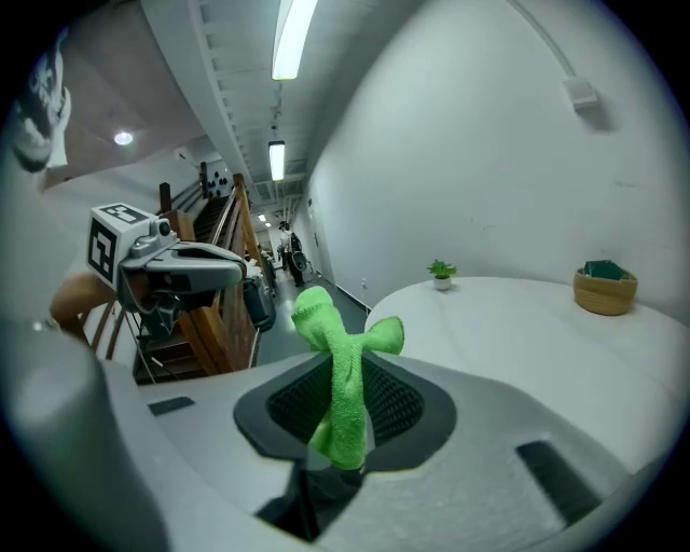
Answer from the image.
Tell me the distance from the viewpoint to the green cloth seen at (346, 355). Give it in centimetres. About 10.2 centimetres from the camera.
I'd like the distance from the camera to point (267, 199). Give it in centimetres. Roughly 401.8 centimetres from the viewpoint.
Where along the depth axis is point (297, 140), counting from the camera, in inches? It's roughly 85.2 inches from the lens.
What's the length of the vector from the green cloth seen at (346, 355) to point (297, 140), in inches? About 122.8 inches apart.
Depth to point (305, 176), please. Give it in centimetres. Around 322.5 centimetres.
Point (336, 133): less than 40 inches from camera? No
